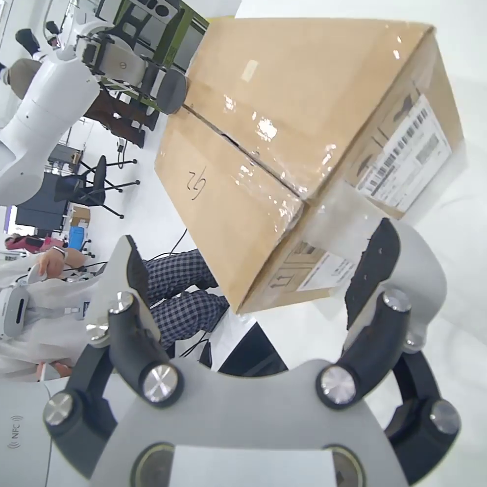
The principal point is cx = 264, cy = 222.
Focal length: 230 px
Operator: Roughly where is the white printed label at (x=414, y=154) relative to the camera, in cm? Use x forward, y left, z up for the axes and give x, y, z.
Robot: (18.8, -13.3, 5.7)
